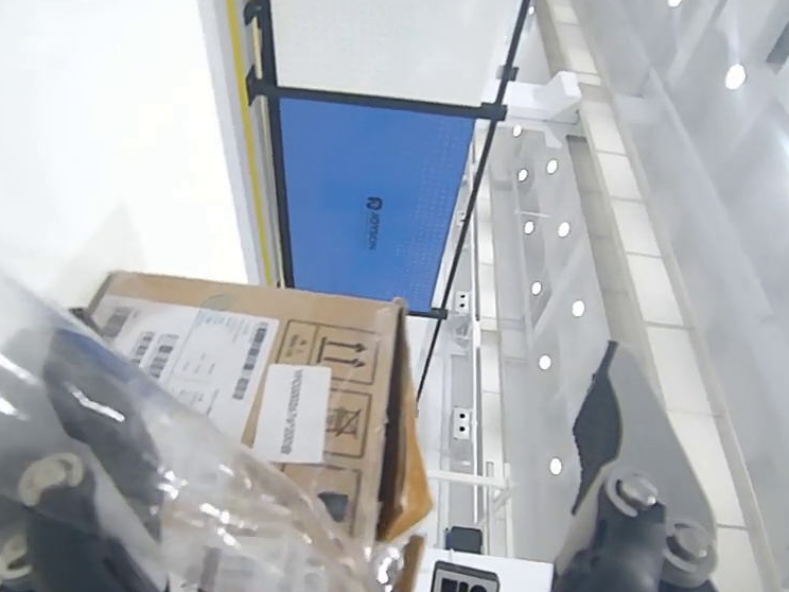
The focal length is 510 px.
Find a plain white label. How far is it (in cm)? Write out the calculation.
Position in the image: (293, 416)
Opposite edges: (259, 410), (326, 416)
Apparent size = √((326 - 259)² + (416 - 410)²) = 67 px
Physical size ≈ 3.1 cm
Distance from the camera = focal length · physical size / apparent size = 510 · 3.1 / 67 = 23.6 cm
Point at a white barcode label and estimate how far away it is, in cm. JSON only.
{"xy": [208, 358], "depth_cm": 24.6}
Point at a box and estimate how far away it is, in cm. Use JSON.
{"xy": [372, 477], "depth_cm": 21.0}
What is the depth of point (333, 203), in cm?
272.8
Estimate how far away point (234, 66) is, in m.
2.059
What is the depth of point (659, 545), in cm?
7.4
